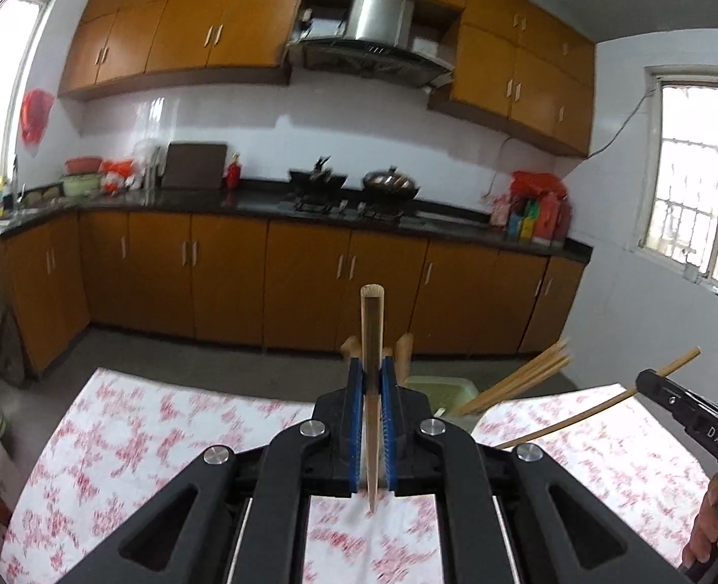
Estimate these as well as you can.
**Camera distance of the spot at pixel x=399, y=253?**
About 146 cm from the camera.

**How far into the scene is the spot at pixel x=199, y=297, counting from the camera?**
Maybe 140 cm.

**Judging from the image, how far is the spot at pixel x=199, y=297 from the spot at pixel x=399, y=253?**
About 100 cm apart.

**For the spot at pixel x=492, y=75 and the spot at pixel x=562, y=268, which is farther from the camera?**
The farther one is the spot at pixel x=562, y=268.

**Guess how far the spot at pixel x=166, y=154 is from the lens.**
Looks like 153 cm.

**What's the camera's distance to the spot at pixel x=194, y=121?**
It's about 153 cm away.

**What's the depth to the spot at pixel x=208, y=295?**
Close to 140 cm.

